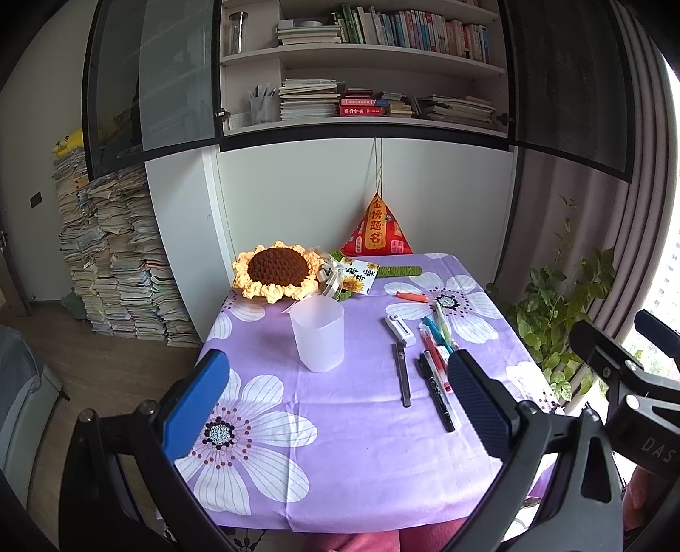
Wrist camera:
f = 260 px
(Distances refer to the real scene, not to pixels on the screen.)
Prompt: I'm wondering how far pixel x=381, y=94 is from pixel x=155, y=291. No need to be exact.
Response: 125 centimeters

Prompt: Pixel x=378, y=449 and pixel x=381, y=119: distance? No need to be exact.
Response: 82 centimeters

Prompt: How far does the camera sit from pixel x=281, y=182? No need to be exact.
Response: 77 centimeters

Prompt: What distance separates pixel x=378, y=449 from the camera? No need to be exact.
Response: 27 centimeters

